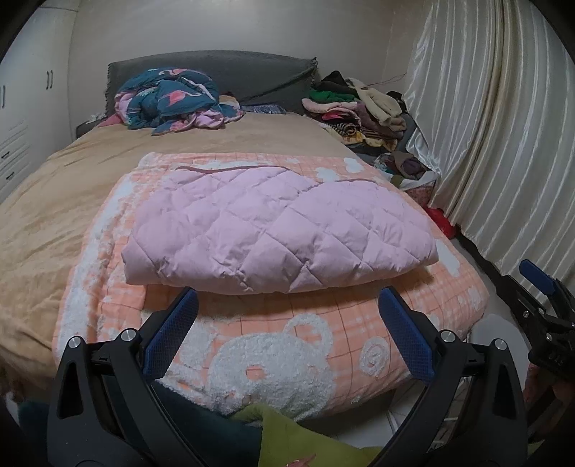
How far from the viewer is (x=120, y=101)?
116.7 cm

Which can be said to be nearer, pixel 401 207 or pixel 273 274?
pixel 273 274

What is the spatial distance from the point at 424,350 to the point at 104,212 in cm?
64.5

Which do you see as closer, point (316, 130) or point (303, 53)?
point (316, 130)

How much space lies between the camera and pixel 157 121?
44.28 inches

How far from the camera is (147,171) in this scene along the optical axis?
2.044 feet

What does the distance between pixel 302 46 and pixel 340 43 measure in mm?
463

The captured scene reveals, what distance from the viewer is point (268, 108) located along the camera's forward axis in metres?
1.857

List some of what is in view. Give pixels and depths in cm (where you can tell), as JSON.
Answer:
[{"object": "tan sheet", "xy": [54, 201]}, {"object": "pink quilted cover", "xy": [280, 222], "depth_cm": 32.6}]

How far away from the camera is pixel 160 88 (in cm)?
102.6

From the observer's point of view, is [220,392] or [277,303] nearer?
[220,392]

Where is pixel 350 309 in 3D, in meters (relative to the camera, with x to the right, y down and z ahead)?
(0.107, 0.137, 0.344)

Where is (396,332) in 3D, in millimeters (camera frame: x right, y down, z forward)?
(53, 50, 90)

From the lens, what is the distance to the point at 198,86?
4.021 feet

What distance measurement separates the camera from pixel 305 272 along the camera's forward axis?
1.006 ft

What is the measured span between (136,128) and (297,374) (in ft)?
5.392

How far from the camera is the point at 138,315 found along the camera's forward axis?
259 millimetres

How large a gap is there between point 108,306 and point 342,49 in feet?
9.293
